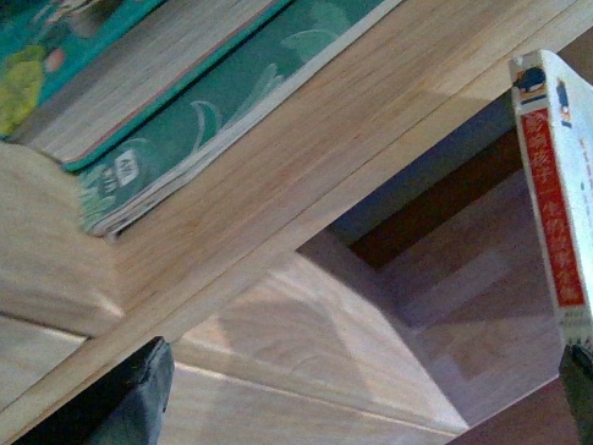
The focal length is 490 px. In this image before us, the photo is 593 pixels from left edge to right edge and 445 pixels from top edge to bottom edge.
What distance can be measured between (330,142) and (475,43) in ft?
0.207

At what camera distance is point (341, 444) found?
1.533 feet

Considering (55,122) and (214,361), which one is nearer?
(55,122)

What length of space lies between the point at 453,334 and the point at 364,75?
0.616 m

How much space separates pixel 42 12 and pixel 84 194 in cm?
9.1

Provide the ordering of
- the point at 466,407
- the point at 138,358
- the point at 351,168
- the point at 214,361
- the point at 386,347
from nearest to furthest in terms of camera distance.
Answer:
the point at 138,358, the point at 351,168, the point at 214,361, the point at 386,347, the point at 466,407

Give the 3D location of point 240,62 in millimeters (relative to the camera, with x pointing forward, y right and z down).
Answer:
(224, -25, -71)

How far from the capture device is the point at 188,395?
0.907 feet

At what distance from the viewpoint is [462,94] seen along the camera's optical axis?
19.0 cm

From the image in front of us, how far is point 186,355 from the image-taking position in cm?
24.5

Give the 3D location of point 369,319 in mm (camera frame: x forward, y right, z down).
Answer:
(582, 89, 118)

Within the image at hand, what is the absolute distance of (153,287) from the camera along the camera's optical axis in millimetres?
209

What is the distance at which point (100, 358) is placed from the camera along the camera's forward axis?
0.218 meters

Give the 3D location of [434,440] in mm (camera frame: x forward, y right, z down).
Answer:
(614, 182, 287)

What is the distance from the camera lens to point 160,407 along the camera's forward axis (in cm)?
9.4

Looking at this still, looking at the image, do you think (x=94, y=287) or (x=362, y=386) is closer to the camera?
(x=94, y=287)

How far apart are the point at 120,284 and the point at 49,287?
3.7cm

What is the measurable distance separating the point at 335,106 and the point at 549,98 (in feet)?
0.275

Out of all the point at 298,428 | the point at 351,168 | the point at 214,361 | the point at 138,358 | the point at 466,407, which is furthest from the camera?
the point at 466,407

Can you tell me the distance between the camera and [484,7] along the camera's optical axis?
0.179 meters

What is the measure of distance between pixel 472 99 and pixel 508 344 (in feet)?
1.916

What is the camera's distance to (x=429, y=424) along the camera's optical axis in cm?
54.4

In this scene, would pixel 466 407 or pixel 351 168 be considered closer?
pixel 351 168
